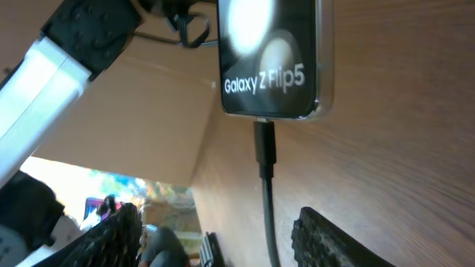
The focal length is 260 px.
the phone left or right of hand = right
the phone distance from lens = 9 centimetres
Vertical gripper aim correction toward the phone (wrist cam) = up
